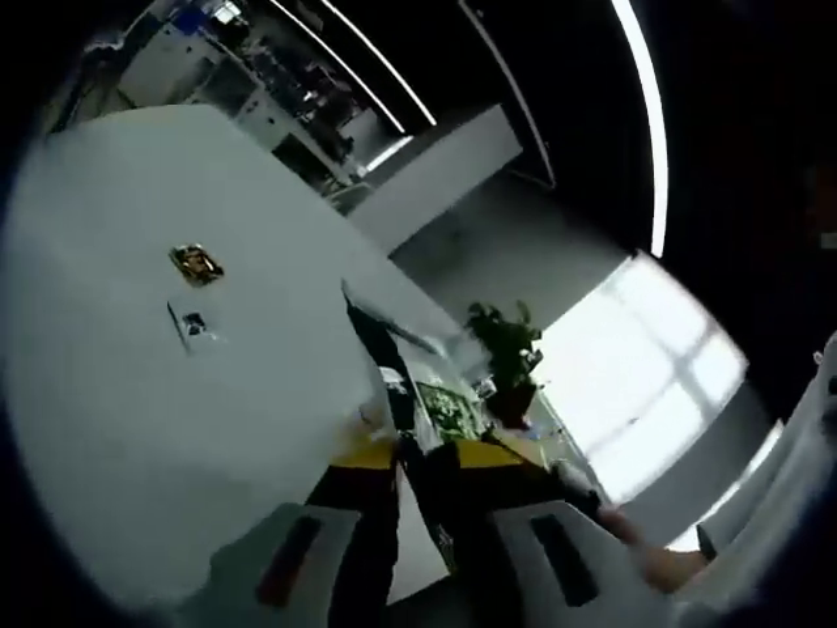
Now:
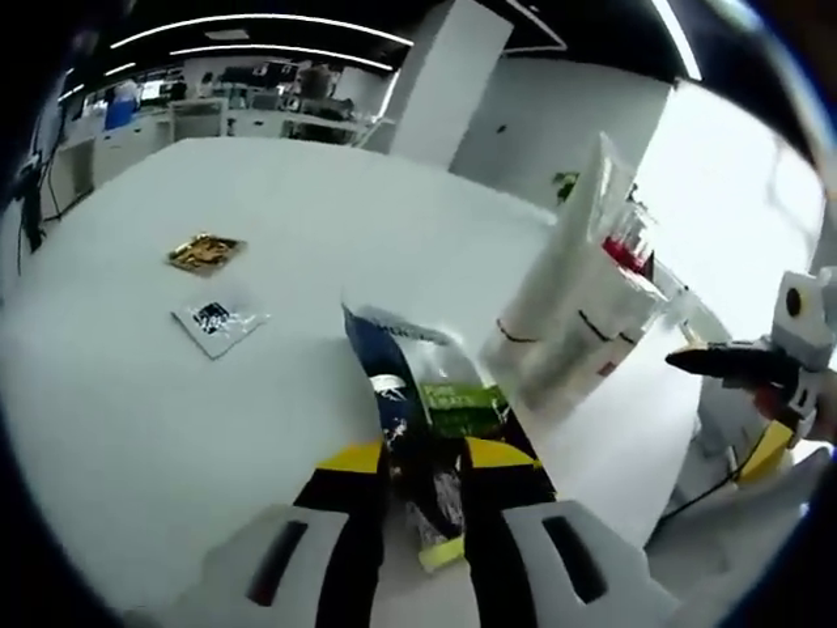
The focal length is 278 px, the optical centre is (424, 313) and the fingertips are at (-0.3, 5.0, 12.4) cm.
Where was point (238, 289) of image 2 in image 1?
[215, 311]
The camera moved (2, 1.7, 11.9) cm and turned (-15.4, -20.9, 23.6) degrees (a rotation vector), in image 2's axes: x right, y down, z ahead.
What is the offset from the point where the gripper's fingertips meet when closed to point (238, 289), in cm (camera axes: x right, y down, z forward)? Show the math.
In image 1: (215, 311)
Lens distortion: too large to triangulate
Depth by eye: about 18.1 cm
Right of the camera: about -14.5 cm
Down from the camera: about -1.9 cm
From the fingertips = (right, down, depth) - fingertips = (-14.5, -1.9, 18.1) - (-0.3, 5.0, 12.4) = (-14.2, -6.9, 5.7) cm
Between the fingers? no
